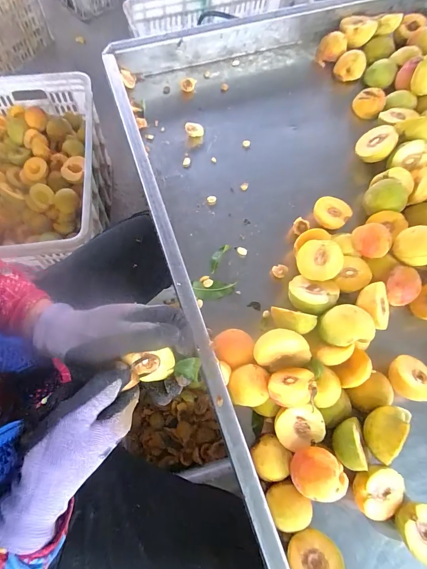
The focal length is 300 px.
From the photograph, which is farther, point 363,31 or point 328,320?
point 363,31

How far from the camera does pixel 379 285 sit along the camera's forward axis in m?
0.452

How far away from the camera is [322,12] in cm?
67.6

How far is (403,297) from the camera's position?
461mm

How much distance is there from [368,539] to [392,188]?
49.5 centimetres

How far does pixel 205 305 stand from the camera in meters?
0.455

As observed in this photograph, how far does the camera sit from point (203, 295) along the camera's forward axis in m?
0.458

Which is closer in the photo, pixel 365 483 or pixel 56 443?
pixel 56 443

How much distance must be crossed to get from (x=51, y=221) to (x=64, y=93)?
368 mm

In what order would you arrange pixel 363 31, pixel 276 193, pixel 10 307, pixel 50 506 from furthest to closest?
pixel 363 31 > pixel 276 193 > pixel 10 307 > pixel 50 506

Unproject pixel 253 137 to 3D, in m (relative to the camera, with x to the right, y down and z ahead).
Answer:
(0.064, -0.261, 0.589)

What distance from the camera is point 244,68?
2.196ft

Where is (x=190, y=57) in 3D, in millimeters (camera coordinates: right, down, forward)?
(-54, -440, 643)

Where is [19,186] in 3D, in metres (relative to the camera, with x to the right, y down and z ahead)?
(-0.505, -0.247, 0.755)

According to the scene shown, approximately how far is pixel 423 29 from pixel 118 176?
781 millimetres

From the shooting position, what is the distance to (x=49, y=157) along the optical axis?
75.6cm

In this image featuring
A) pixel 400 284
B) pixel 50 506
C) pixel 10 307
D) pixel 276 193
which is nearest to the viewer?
pixel 50 506

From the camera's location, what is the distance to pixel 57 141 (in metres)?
0.749

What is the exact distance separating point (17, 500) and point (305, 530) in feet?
1.030

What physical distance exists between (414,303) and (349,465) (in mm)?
257

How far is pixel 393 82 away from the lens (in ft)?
2.197

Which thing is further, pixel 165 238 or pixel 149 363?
pixel 165 238

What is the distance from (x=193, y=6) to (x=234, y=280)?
3.200 feet
